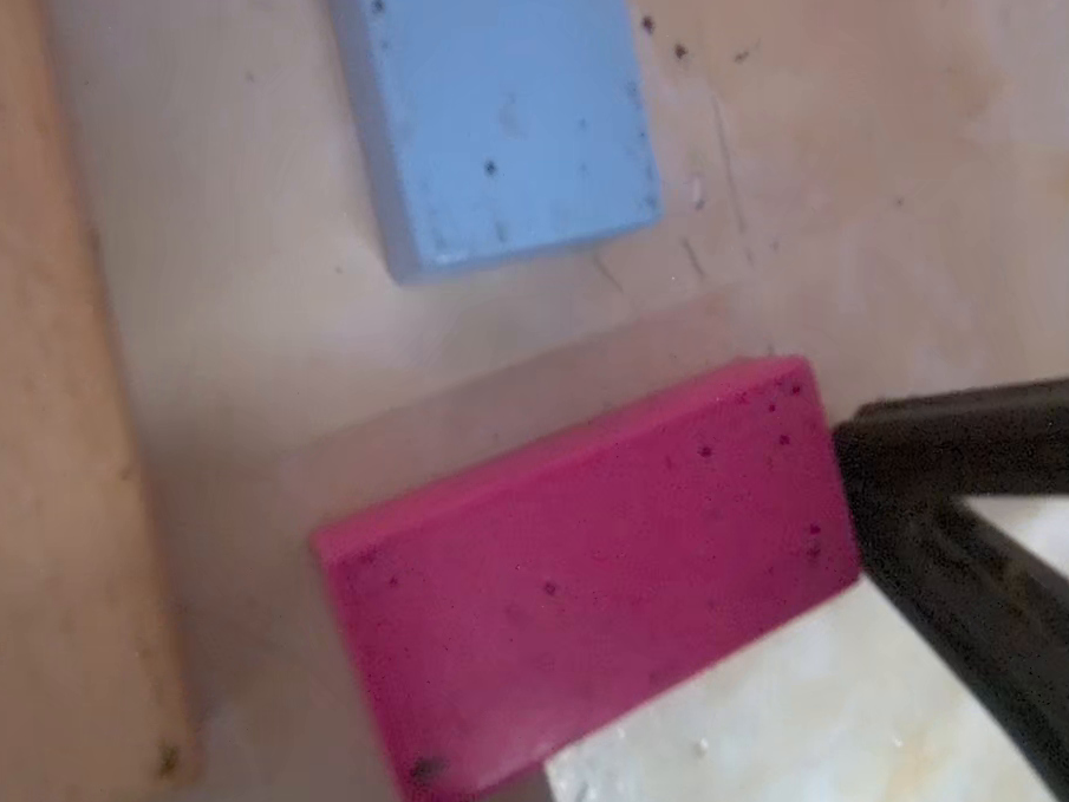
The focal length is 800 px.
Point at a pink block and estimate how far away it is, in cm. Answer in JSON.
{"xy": [540, 589], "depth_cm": 8.2}
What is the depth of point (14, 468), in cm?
6.5
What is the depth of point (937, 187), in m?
0.122
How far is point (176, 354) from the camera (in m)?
0.082
